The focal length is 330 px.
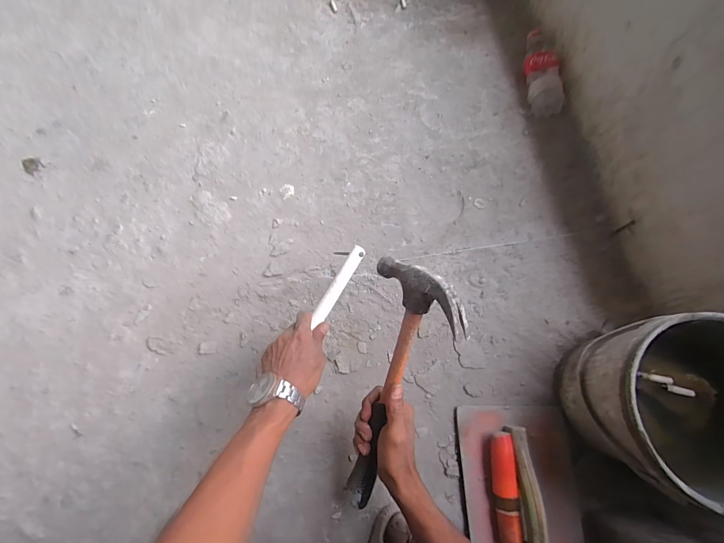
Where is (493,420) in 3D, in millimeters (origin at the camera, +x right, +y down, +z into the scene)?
(201, 227, 499)

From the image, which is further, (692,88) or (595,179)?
(595,179)

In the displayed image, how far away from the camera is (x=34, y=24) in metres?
0.713

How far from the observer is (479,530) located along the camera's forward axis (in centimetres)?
45.1

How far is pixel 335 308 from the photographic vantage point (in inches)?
22.14

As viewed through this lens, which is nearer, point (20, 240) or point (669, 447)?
point (669, 447)

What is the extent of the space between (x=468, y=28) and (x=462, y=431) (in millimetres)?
852

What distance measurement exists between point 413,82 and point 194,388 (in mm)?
726

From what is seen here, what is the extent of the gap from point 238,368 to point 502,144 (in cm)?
64.4

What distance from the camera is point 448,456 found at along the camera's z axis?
0.492 m

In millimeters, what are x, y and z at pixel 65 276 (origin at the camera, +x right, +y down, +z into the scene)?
(-505, 8, 556)

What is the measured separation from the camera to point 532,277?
57.3 cm

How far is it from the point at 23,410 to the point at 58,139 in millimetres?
496

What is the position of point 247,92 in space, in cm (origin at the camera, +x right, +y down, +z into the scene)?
(-24.1, -37.6, 68.6)

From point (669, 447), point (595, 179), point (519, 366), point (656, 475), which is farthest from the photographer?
point (595, 179)

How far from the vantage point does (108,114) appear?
2.154 ft

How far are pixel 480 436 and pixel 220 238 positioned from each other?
543mm

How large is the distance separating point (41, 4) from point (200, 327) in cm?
83.8

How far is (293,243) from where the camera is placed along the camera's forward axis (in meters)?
0.588

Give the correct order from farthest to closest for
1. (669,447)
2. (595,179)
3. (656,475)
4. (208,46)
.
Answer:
(208,46), (595,179), (669,447), (656,475)

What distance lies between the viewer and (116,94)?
67.2cm

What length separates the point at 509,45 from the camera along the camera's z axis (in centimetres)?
73.7

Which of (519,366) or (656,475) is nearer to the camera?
(656,475)
